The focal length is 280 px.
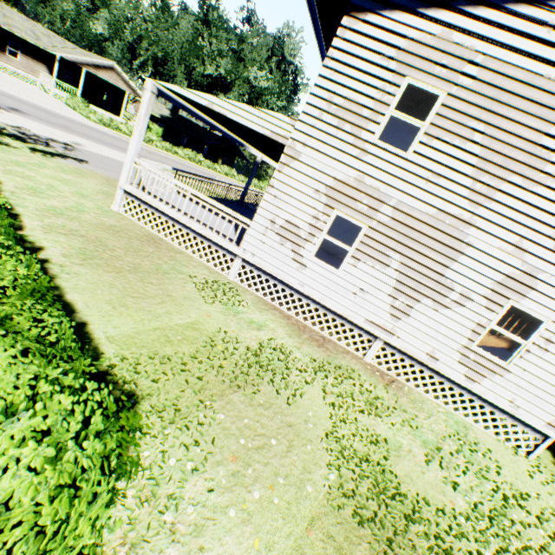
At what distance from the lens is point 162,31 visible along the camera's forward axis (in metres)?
60.4

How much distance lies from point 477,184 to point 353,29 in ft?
16.2

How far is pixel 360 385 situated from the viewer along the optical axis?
6988 mm

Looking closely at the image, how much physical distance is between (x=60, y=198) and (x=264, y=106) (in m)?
36.8

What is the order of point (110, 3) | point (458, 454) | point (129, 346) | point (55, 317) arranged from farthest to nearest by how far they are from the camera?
point (110, 3)
point (458, 454)
point (129, 346)
point (55, 317)

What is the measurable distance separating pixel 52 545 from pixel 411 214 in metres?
8.12

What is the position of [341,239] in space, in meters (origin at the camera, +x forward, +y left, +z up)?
(17.66, -4.06, 2.40)

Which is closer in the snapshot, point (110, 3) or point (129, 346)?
point (129, 346)

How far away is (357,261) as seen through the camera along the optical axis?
313 inches

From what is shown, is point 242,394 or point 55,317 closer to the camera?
point 55,317

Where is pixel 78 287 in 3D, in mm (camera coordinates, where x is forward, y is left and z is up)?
(5488, 3936, -197)

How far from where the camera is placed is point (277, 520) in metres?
3.39

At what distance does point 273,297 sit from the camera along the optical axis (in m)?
9.59

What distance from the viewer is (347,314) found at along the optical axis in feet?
27.0

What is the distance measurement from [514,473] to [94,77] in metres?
53.2

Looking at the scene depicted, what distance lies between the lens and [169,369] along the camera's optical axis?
4.70 m

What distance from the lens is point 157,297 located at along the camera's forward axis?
6426 millimetres

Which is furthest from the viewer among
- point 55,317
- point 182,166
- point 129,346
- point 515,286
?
point 182,166

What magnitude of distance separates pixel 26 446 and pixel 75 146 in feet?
65.1

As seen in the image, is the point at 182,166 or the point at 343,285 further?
the point at 182,166

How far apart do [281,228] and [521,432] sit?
371 inches

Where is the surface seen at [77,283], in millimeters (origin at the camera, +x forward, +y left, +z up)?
(5590, 4026, -114)

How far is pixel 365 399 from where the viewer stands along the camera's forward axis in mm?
6438
